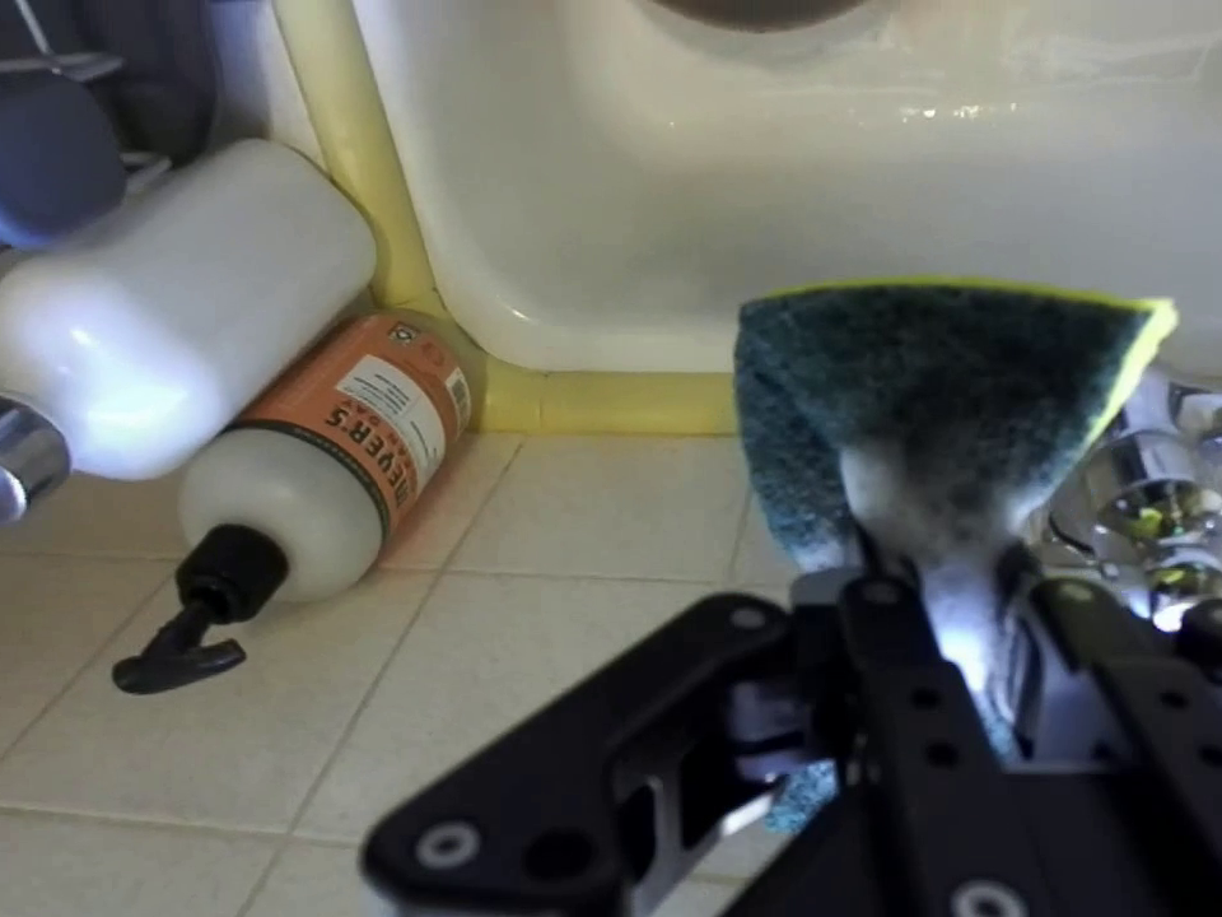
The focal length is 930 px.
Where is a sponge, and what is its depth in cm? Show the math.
Position in the image: (933, 390)
Edges: (740, 329), (1053, 491)
Apparent size = √((1053 - 740)² + (491 - 329)²) = 352 px
Physical size ≈ 5.5 cm
Distance from the camera = focal length · physical size / apparent size = 930 · 5.5 / 352 = 14.5 cm
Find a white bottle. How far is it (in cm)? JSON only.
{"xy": [141, 326], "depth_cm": 27.1}
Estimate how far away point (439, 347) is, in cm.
38.4
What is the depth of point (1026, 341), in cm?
13.9
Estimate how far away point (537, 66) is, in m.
0.447
